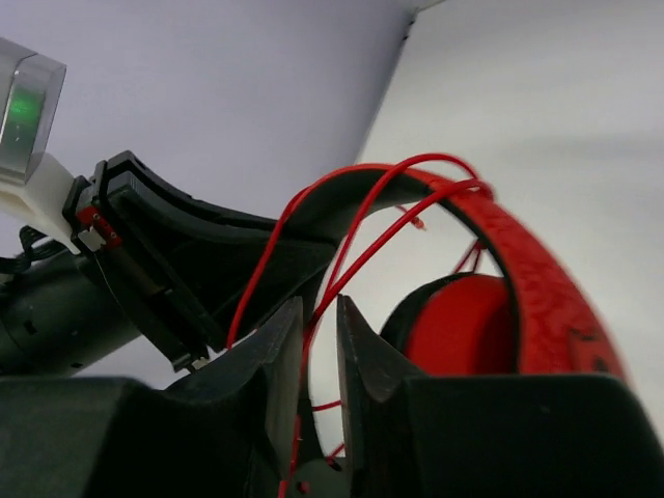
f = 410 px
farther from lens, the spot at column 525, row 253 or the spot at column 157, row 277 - The spot at column 157, row 277.
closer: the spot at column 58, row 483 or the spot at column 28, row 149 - The spot at column 58, row 483.
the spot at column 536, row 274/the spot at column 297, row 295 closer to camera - The spot at column 536, row 274.
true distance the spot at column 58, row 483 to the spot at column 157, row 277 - 16 cm.
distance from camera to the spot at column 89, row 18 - 55 cm.
